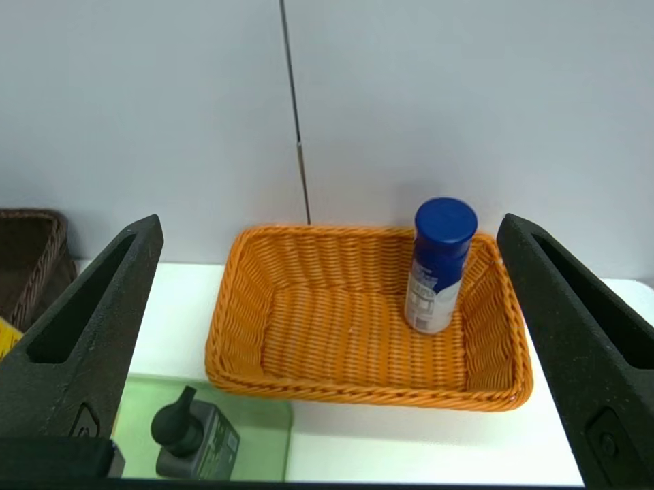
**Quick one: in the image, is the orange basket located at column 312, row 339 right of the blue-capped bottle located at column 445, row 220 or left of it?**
left

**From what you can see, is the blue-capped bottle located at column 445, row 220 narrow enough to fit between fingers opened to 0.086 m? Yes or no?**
yes

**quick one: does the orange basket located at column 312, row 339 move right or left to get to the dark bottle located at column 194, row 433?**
left

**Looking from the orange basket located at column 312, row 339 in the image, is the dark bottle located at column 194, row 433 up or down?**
down

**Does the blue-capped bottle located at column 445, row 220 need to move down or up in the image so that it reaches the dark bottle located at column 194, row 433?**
down

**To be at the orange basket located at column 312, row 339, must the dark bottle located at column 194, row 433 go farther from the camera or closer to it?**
farther

